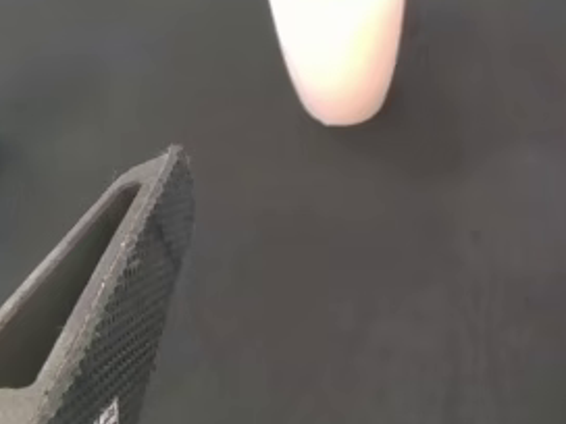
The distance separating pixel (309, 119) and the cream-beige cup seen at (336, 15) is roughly 0.09 metres.
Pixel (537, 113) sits 0.41 metres from the camera.
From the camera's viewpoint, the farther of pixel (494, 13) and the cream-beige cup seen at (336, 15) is pixel (494, 13).
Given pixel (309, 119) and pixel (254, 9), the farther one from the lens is pixel (254, 9).
